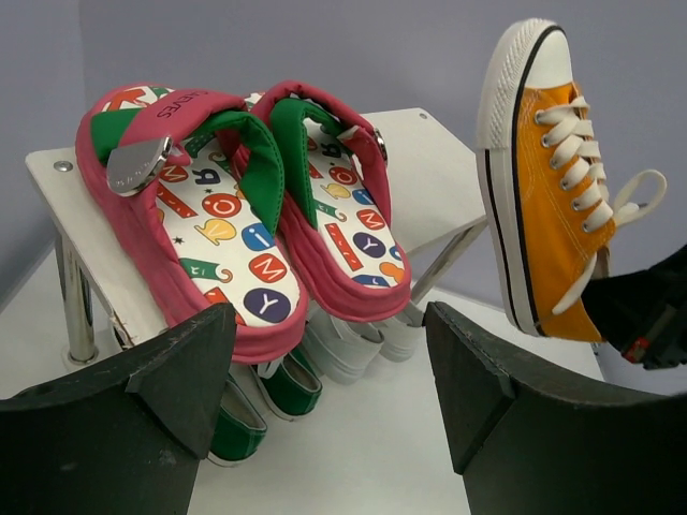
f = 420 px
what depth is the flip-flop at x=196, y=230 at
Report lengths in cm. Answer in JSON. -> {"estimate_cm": 25.3}
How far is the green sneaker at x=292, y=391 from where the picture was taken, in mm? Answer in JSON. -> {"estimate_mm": 494}
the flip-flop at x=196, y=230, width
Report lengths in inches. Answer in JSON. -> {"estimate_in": 4.2}
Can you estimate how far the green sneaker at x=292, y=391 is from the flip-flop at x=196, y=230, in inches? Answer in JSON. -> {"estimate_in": 11.7}
